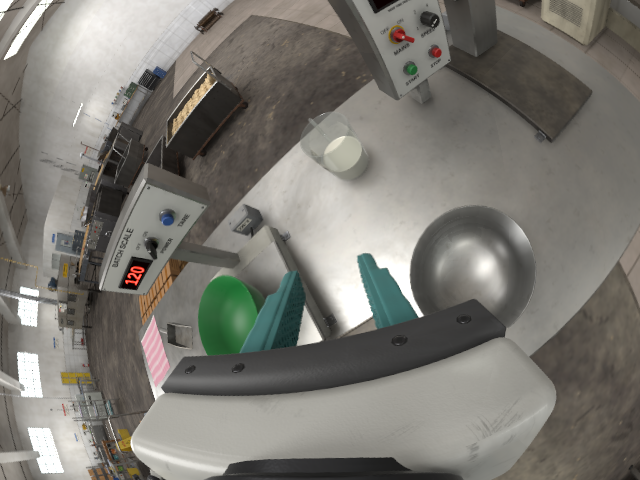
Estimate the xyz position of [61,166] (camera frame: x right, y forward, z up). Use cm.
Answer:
(-1388.2, 707.8, 394.7)

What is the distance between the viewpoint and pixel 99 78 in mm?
5687

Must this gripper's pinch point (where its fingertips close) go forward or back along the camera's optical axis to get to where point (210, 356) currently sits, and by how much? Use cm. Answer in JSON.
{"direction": "back", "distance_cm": 10.8}

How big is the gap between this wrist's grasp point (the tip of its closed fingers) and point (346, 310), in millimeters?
356

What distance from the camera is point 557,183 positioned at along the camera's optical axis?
319mm

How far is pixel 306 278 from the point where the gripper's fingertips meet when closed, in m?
0.405

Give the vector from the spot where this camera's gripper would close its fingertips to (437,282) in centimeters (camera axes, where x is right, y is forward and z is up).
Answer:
(21.6, 23.5, -5.3)

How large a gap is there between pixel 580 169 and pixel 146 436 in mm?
695

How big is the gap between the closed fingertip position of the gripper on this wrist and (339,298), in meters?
0.360

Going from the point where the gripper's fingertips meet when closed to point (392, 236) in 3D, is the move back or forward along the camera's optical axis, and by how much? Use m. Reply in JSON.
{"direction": "forward", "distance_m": 0.311}

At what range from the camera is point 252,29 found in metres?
3.401

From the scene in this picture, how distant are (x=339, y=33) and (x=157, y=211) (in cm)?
289.0

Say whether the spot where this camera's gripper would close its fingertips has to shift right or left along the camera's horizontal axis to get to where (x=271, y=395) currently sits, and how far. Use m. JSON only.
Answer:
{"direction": "left", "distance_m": 0.021}

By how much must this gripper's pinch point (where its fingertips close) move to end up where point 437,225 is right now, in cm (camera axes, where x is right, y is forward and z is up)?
(19.5, 19.9, 5.3)

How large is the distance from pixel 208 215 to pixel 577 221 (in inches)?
105.92

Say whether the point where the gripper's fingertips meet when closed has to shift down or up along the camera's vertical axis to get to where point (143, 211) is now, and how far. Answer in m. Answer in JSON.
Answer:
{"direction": "up", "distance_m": 0.076}

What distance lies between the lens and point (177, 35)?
254.12 inches

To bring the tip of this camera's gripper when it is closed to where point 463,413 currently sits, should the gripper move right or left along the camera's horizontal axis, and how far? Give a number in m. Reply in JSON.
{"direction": "right", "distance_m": 0.019}

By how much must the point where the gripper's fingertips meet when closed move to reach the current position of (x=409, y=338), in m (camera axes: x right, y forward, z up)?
(0.017, -0.122, 0.000)

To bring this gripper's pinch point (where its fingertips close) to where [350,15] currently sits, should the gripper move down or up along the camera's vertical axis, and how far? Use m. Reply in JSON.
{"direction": "up", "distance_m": 0.389}
